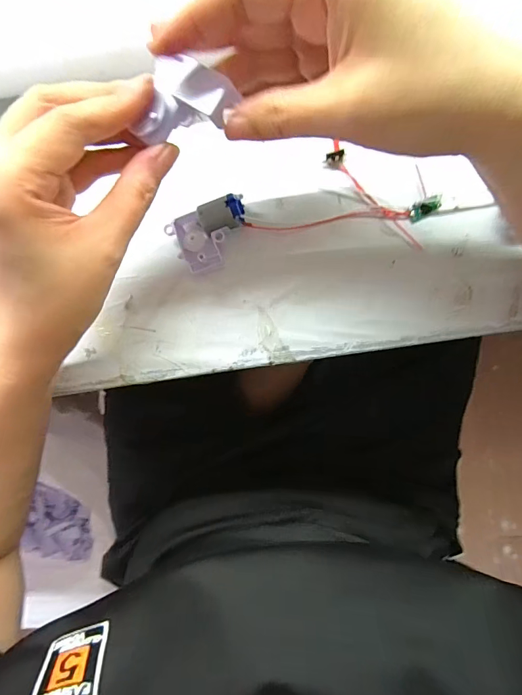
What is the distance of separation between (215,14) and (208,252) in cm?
11.5

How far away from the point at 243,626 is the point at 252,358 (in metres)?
0.15

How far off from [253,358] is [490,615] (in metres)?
0.18

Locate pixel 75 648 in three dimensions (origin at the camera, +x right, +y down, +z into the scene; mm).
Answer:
(-97, 157, 196)

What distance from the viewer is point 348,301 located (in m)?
0.23

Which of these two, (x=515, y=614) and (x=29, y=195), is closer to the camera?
(x=29, y=195)

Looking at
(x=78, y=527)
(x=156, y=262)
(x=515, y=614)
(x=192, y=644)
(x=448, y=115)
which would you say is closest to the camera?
(x=448, y=115)

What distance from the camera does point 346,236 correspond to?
0.762 ft

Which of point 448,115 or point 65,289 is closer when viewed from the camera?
point 448,115

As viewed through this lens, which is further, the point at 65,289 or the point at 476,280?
the point at 476,280

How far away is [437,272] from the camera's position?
23.0 centimetres

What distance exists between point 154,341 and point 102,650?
17.0 cm

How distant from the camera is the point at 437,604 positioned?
0.647 feet

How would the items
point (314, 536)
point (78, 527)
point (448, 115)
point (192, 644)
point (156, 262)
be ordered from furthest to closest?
point (78, 527) > point (314, 536) > point (156, 262) > point (192, 644) > point (448, 115)

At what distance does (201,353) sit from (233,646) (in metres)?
0.17

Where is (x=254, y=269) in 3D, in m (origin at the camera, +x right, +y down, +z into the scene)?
(-0.004, -0.050, 0.239)

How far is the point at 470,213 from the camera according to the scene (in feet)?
0.74

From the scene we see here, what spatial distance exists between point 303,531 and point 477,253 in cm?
24.3

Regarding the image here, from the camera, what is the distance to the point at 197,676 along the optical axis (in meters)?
0.19

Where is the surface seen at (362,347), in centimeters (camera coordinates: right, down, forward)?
(6.3, 0.0, 23.3)

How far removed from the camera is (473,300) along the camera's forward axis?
0.23 meters

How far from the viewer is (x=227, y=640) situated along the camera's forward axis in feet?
0.68

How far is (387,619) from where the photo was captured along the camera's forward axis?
20.2cm
